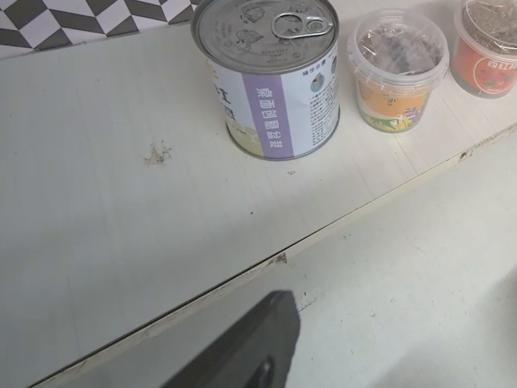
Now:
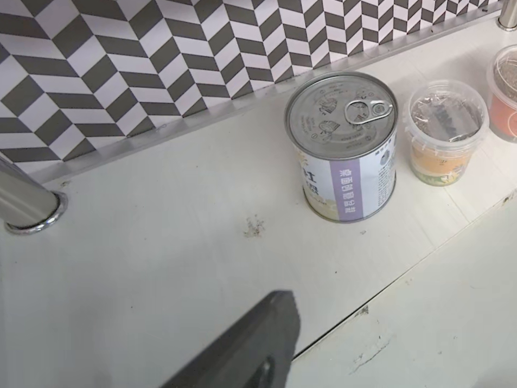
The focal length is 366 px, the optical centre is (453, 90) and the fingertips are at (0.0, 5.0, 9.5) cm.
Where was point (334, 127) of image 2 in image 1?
[255, 38]
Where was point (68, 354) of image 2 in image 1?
out of view
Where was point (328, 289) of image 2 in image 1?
[239, 231]
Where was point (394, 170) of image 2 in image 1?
[336, 107]
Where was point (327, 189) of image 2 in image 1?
[244, 113]
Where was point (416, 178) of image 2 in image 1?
[362, 121]
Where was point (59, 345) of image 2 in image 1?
out of view
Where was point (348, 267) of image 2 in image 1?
[268, 209]
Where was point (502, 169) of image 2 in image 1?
[462, 122]
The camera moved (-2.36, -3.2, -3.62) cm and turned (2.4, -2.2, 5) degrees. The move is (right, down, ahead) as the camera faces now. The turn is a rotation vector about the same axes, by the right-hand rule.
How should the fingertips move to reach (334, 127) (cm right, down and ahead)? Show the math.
Same point in image 1: (255, 38)
Lens distortion: small
With the camera's turn undone = (255, 38) rotated by (-2.4, 2.2, -5) degrees = (271, 71)
Shift in x = 271 − 334 = -63 px
Pixels from centre = 271 − 453 = -182 px
Depth = (focal length × move right − pixels from centre × move ahead) ÷ shift = (366 × (-2.36) − (-182) × (-3.62)) ÷ (-63) = (-863.76 − 658.84) ÷ (-63) = -1522.6 ÷ (-63) = 24.2 cm
Right of the camera ≈ -7.9 cm
Down from the camera ≈ 2.3 cm
From the fingertips = (right, down, depth) − fingertips = (-7.9, 2.3, 24.2) − (0.0, 5.0, 9.5) = (-7.9, -2.7, 14.7) cm
Would closing now pinch that exact spot? no
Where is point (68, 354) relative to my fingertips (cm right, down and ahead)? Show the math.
Same point in image 1: out of view, so can't triangulate
Depth by eye ≈ 20.7 cm
Right of the camera ≈ -22.1 cm
Down from the camera ≈ 14.0 cm
From the fingertips = (right, down, depth) − fingertips = (-22.1, 14.0, 20.7) − (0.0, 5.0, 9.5) = (-22.1, 9.0, 11.2) cm
Would closing now pinch that exact spot? no
